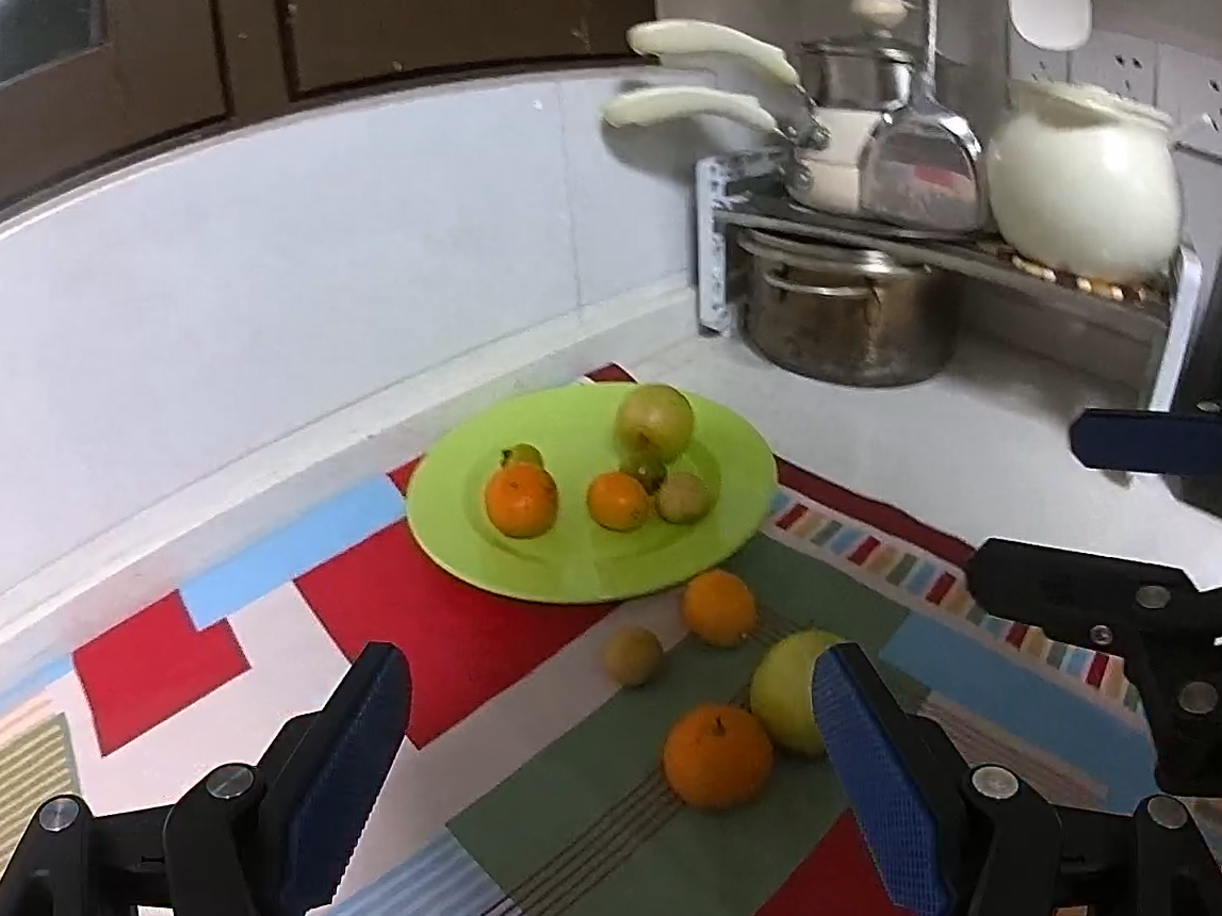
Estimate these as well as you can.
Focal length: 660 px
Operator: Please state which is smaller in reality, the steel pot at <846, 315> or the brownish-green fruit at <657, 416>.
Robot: brownish-green fruit
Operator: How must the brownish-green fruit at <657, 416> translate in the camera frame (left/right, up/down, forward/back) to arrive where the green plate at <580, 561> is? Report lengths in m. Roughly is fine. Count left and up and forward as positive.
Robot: +0.04, -0.08, -0.05
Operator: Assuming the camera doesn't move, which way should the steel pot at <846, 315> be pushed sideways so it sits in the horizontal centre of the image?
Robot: left
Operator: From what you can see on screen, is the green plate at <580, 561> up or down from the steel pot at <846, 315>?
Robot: down
